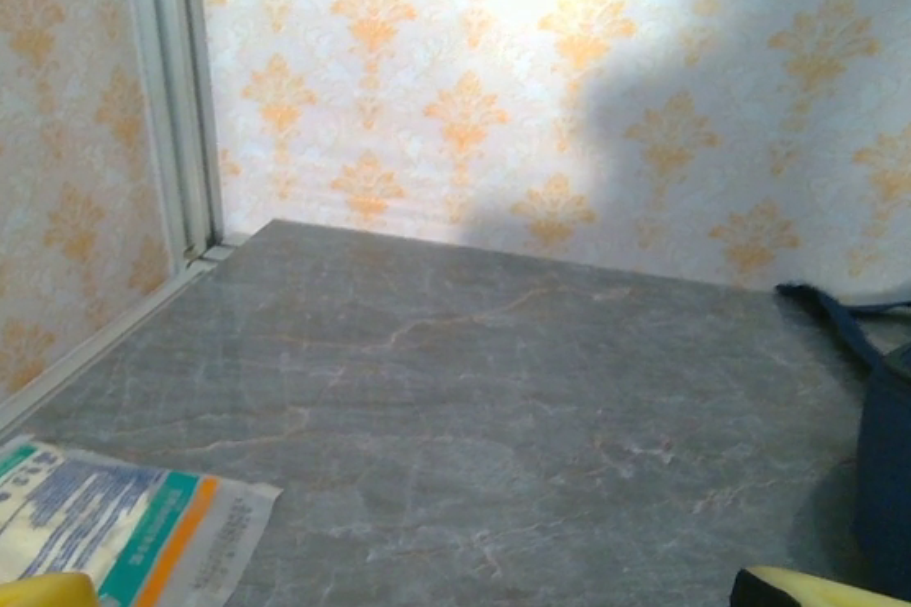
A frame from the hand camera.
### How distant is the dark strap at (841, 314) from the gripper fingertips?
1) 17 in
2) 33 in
1)

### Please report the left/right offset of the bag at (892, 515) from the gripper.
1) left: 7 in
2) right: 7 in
2)

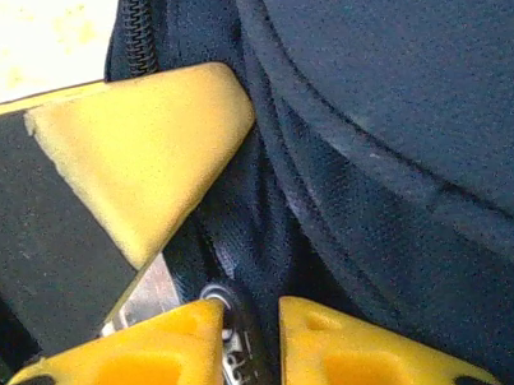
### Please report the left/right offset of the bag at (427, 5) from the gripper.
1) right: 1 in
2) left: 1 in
1)

